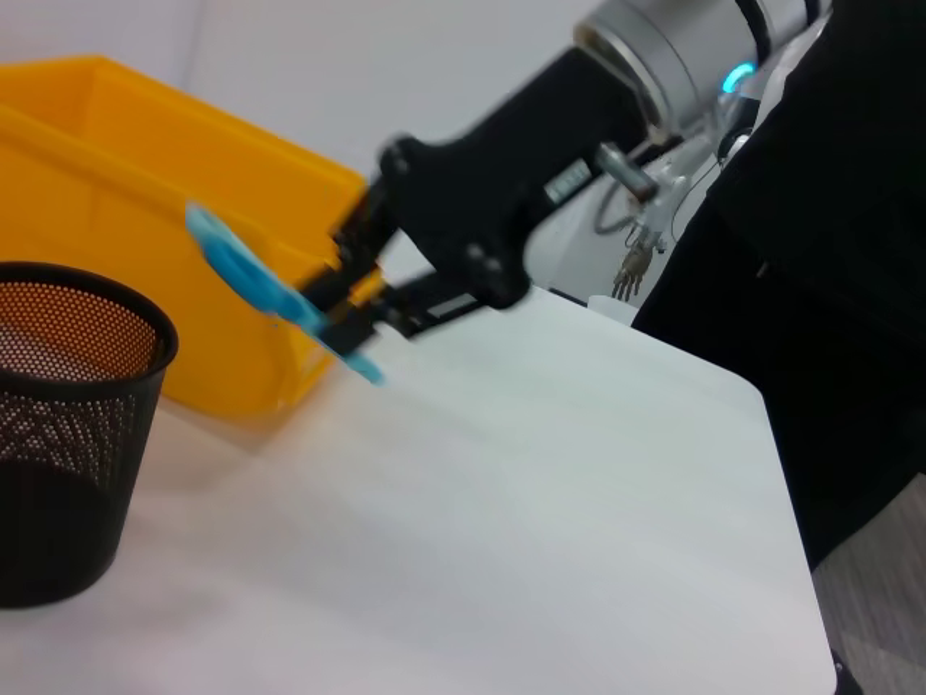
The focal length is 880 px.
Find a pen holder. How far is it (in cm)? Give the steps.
Position in the image: (88, 348)
Endpoints: (88, 274), (88, 585)
Size in pixels = 585 − 274 = 311 px
True size ≈ 12.1 cm
Distance = focal length × true size ÷ size in pixels = 880 × 12.1 ÷ 311 = 34.2 cm
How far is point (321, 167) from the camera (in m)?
0.530
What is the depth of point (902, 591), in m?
2.231
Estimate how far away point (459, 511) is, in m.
0.484
